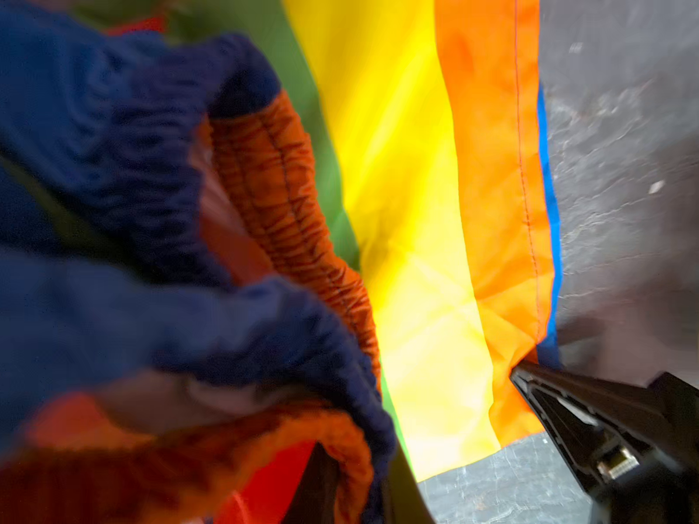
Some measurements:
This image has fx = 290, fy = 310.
If I'm looking through this camera, how far away is the spot at pixel column 655, row 26? In centimeters, please. -> approximately 14.8cm
If I'm looking through this camera, how far away is the spot at pixel column 441, row 484? In centimeters, please. -> approximately 26.3cm
If I'm looking through this camera, how far away is the spot at pixel column 653, row 340? In centimeters, please. -> approximately 21.6cm
If I'm looking through this camera, how far away is the spot at pixel column 679, row 77? In centimeters, please. -> approximately 15.7cm
If I'm looking through this camera, how far away is the spot at pixel column 629, row 358? In centimeters, please. -> approximately 22.1cm
If I'm looking through this camera, how far away is the spot at pixel column 584, row 292? In centimeters, please. -> approximately 20.0cm
